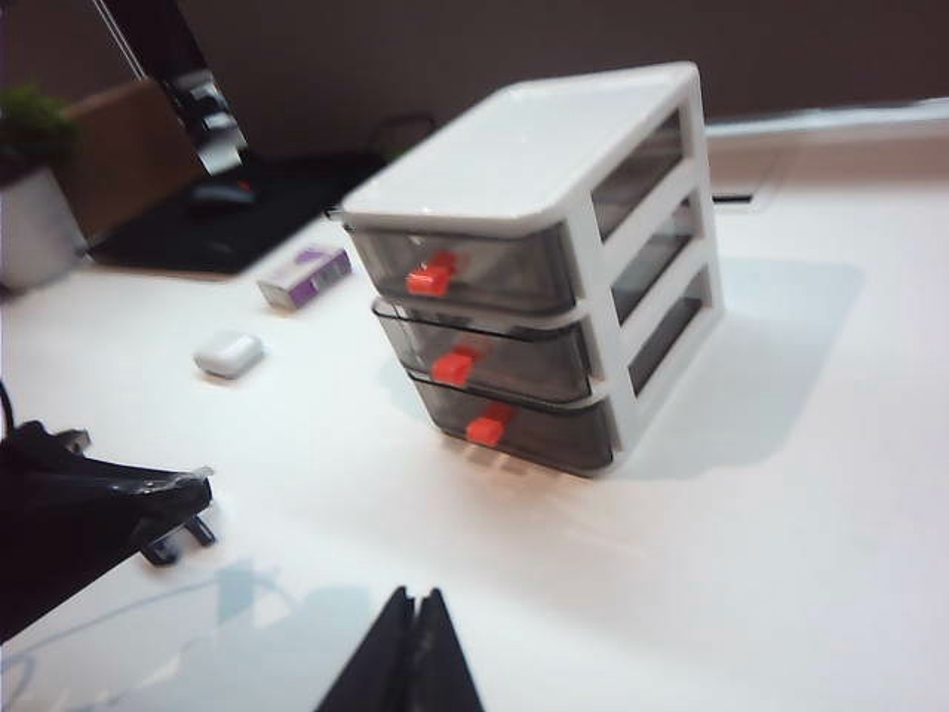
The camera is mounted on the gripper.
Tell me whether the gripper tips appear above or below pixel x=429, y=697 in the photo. above
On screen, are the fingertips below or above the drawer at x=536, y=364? below
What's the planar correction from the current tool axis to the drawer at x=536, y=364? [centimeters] right 3.0; down 9.3
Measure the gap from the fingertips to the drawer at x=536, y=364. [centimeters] 23.4
